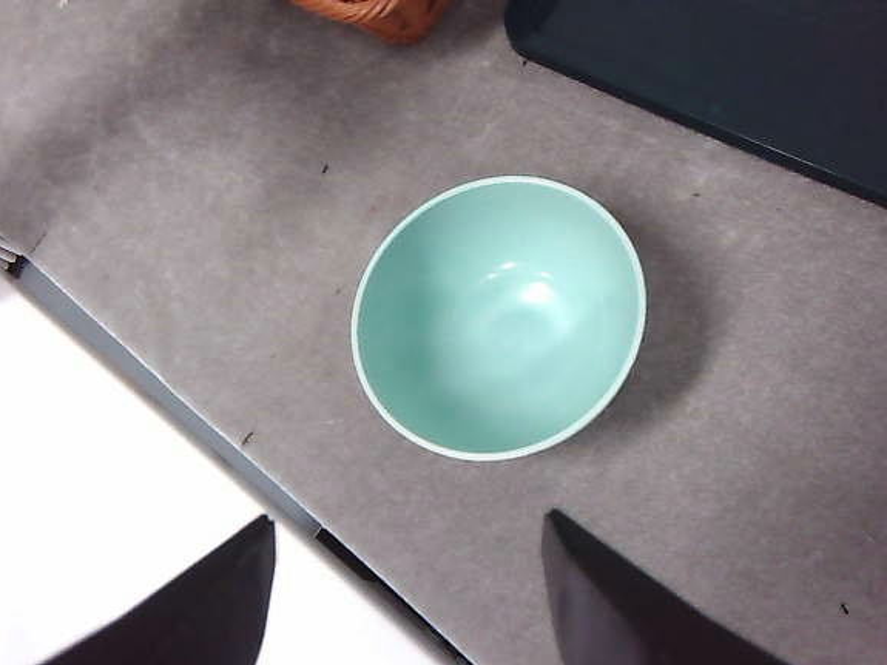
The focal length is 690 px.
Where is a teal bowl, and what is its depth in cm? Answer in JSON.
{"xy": [502, 304], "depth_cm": 33.4}
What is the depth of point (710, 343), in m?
0.299
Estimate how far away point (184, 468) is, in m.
0.372
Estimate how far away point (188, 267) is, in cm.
40.9
